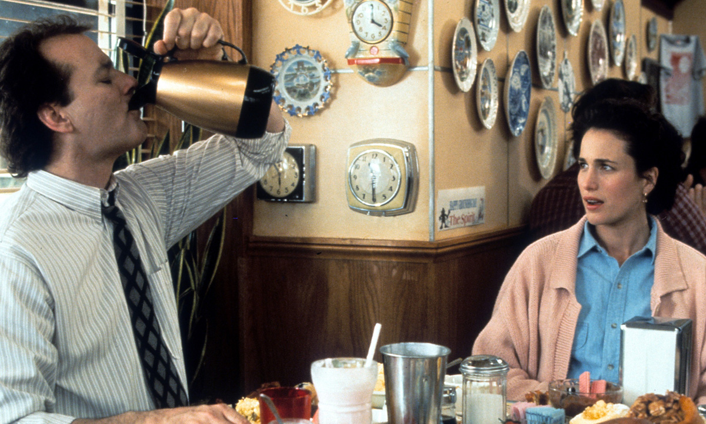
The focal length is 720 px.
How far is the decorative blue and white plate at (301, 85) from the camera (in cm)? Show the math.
Endpoints: (298, 45), (299, 116)
Actual span ≈ 30.4 cm
Span in the image = √((299 − 298)² + (116 − 45)²) = 71 px
Distance = focal length × actual span / span in the image = 720 × 30.4 / 71 = 308.3 cm
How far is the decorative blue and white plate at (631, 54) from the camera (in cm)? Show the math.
Endpoints: (632, 34), (631, 80)
Actual span ≈ 38.5 cm
Span in the image = √((632 − 631)² + (80 − 34)²) = 46 px
Distance = focal length × actual span / span in the image = 720 × 38.5 / 46 = 602.6 cm
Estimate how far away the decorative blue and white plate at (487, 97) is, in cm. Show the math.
Endpoints: (487, 58), (487, 129)
Actual span ≈ 33.7 cm
Span in the image = 129 − 58 = 71 px
Distance = focal length × actual span / span in the image = 720 × 33.7 / 71 = 341.7 cm
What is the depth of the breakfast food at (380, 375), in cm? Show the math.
Endpoints: (382, 363), (378, 391)
Actual span ≈ 6.4 cm
Span in the image = √((382 − 378)² + (391 − 363)²) = 28 px
Distance = focal length × actual span / span in the image = 720 × 6.4 / 28 = 164.6 cm
